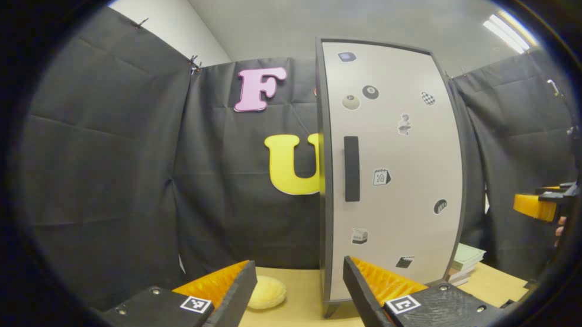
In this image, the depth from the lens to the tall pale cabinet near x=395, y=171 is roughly 37.5 cm.
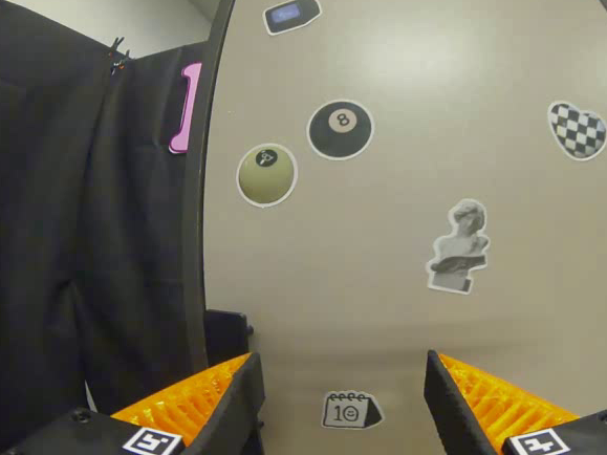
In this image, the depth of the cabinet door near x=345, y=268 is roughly 21.2 cm.
